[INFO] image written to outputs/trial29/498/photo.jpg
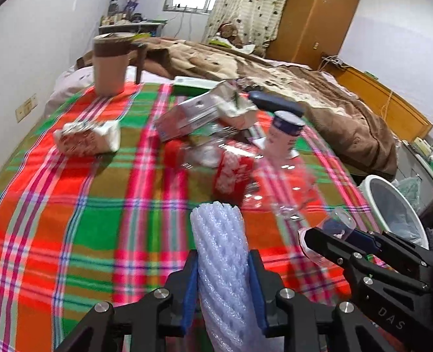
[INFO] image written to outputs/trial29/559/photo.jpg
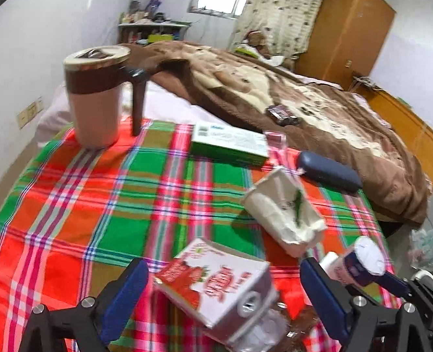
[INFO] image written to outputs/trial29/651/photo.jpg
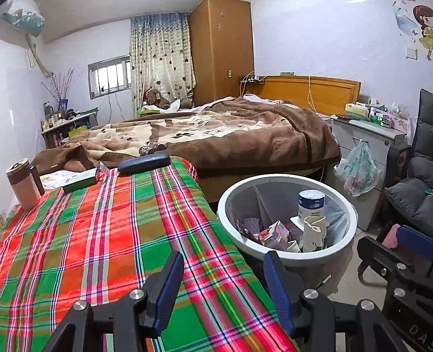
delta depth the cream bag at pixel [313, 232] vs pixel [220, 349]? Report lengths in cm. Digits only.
15.3
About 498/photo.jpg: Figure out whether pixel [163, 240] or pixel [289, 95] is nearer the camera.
pixel [163, 240]
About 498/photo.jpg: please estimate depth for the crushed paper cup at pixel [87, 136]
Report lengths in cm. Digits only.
18.8
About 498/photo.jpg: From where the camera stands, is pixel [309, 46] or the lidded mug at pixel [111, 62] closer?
lidded mug at pixel [111, 62]
